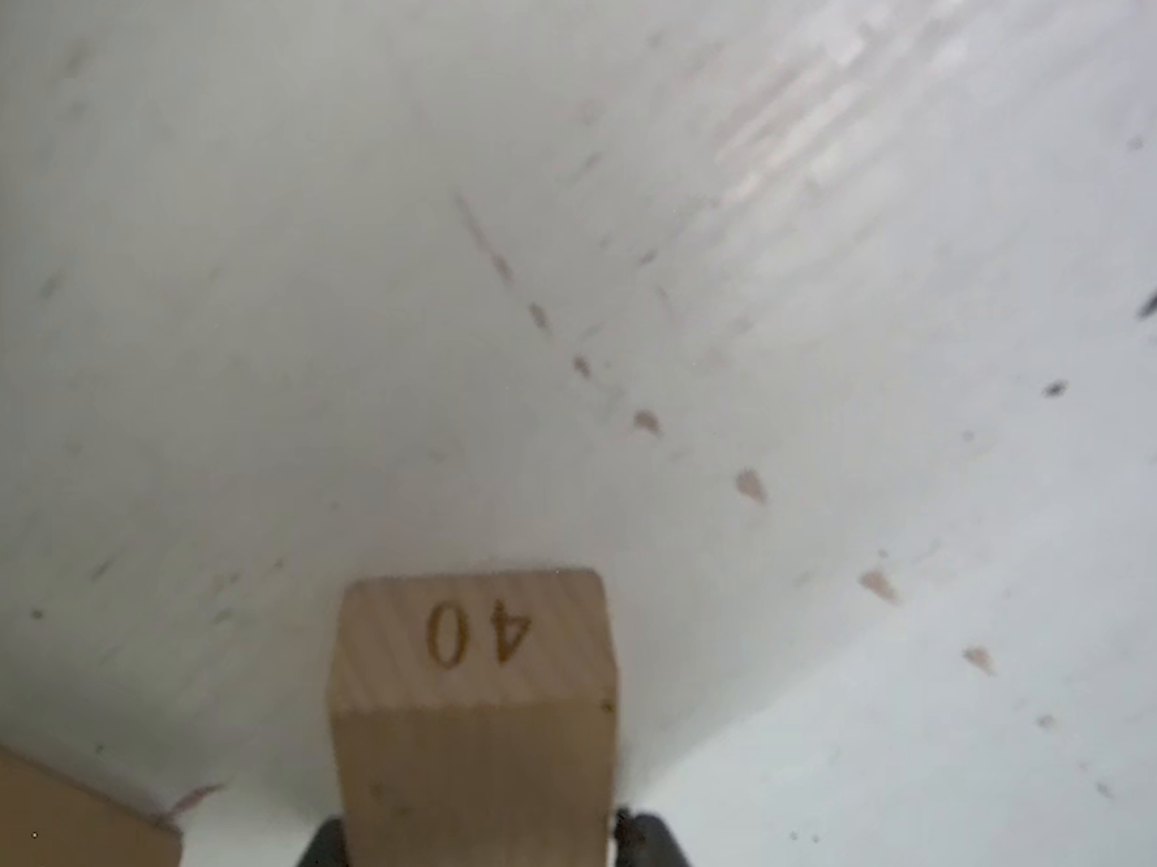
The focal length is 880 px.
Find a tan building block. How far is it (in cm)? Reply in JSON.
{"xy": [469, 682], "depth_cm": 7.3}
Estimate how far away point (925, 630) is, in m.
0.086
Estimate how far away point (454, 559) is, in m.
0.081
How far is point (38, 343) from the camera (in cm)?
6.8
